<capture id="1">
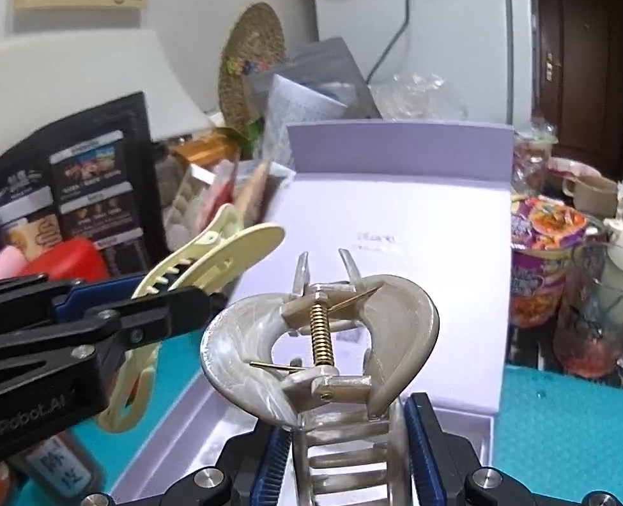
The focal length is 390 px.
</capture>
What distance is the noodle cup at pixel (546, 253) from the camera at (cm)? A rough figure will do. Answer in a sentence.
The distance from the camera to the noodle cup at pixel (546, 253) is 31 cm.
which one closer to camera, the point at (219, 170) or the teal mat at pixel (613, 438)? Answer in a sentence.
Comparing how far the point at (219, 170) and the teal mat at pixel (613, 438) are from the camera, the nearer is the teal mat at pixel (613, 438).
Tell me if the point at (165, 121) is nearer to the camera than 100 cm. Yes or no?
Yes
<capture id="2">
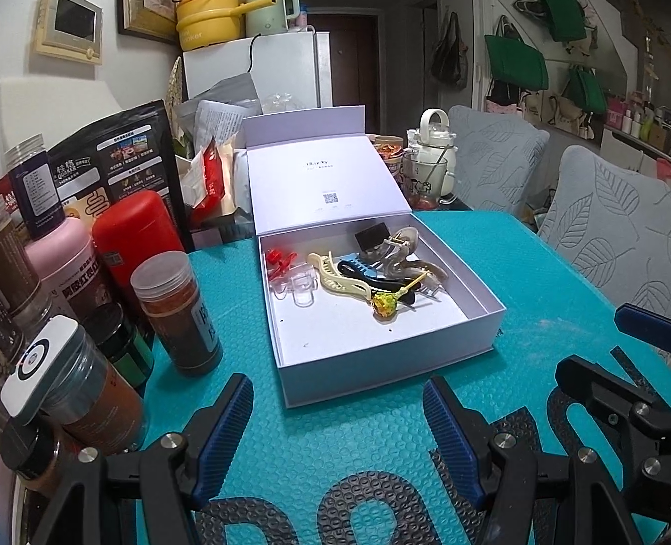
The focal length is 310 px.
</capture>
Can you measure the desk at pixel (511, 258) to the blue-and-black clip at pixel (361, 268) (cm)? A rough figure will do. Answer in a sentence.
From the desk at pixel (511, 258) to the blue-and-black clip at pixel (361, 268) it is 24 cm.
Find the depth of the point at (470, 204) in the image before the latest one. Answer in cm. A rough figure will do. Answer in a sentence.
Relative to the camera, the point at (470, 204) in the image before the latest one sits at a depth of 33 cm.
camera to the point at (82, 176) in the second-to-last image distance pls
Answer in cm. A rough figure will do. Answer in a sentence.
In camera coordinates, the point at (82, 176) in the second-to-last image has a depth of 35 cm.
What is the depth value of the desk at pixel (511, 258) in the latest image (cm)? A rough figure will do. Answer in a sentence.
The camera is separated from the desk at pixel (511, 258) in the latest image by 43 cm.
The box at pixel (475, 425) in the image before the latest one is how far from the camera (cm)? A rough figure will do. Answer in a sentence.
The camera sees the box at pixel (475, 425) in the image before the latest one at a depth of 22 cm.
